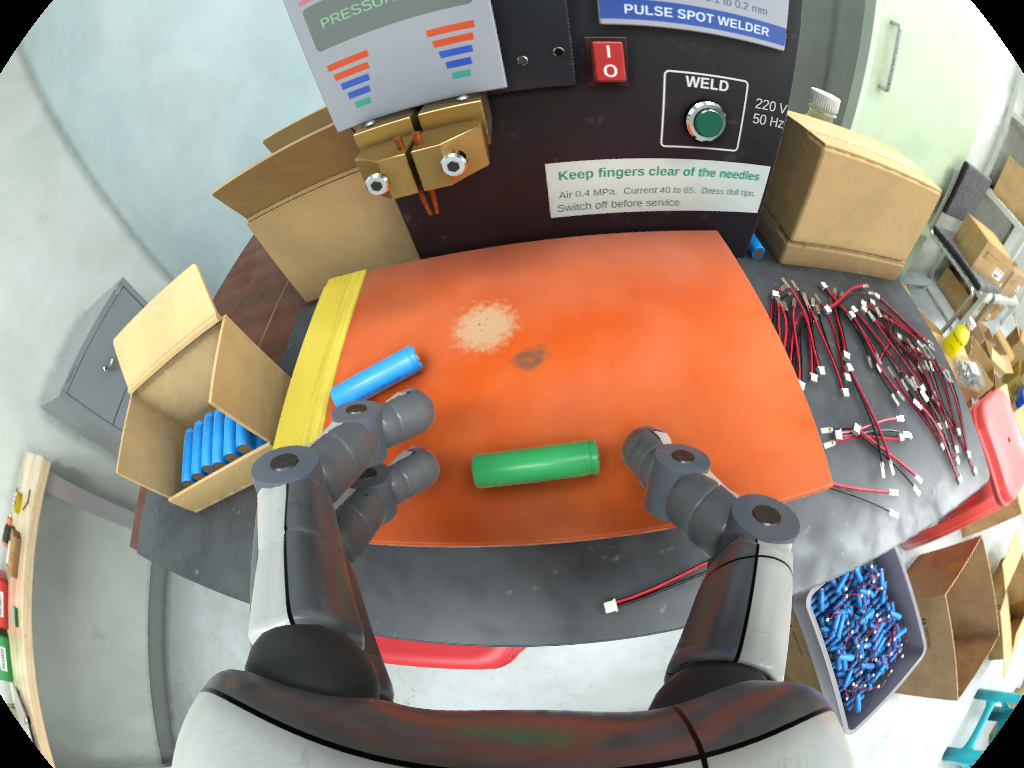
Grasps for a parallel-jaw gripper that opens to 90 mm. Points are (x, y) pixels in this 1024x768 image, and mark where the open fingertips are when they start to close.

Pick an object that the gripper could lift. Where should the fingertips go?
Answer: [[533, 429], [541, 511]]

